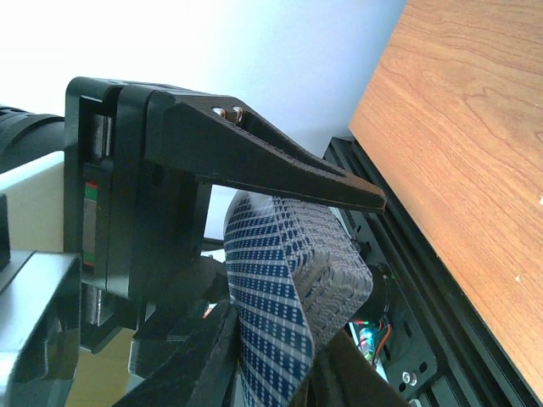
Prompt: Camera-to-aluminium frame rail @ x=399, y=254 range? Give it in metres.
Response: 0.359 m

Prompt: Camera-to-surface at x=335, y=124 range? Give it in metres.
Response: 0.560 m

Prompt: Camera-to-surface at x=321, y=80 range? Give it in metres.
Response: 0.515 m

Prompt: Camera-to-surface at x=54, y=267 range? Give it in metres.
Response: 0.076 m

